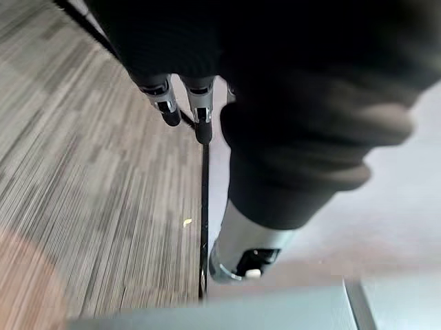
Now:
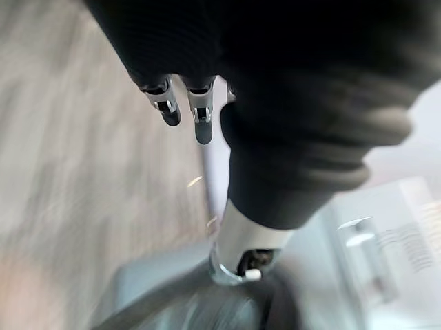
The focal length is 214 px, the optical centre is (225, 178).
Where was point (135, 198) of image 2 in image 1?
[96, 241]
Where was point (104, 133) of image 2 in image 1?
[80, 161]
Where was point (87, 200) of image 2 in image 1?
[28, 238]
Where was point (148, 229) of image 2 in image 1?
[103, 285]
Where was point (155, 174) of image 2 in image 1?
[132, 215]
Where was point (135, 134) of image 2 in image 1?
[119, 166]
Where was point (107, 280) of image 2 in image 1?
out of view
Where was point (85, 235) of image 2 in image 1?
[8, 285]
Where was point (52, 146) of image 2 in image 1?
[5, 168]
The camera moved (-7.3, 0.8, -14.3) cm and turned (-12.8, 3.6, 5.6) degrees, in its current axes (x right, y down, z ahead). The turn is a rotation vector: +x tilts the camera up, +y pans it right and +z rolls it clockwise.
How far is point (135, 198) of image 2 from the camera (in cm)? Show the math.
Match in image 1: (96, 241)
Lens distortion: small
With the camera's turn undone = (96, 241) rotated by (12.8, -3.6, -5.6) degrees = (88, 206)
Shift in x = 88 - 135 = -47 px
Pixels from centre = 88 - 225 = -137 px
Depth = (focal length * move right - pixels from centre * move ahead) / shift = (214 * (-7.3) - (-137) * (-14.3)) / (-47) = (-1562.2 - 1959.1) / (-47) = -3521.3 / (-47) = 74.9 cm
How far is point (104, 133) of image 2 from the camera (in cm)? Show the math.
Match in image 1: (80, 161)
Lens distortion: small
With the camera's turn undone = (80, 161) rotated by (12.8, -3.6, -5.6) degrees = (50, 126)
Shift in x = 50 - 104 = -54 px
Pixels from centre = 50 - 225 = -175 px
Depth = (focal length * move right - pixels from centre * move ahead) / shift = (214 * (-7.3) - (-175) * (-14.3)) / (-54) = (-1562.2 - 2502.5) / (-54) = -4064.7 / (-54) = 75.3 cm
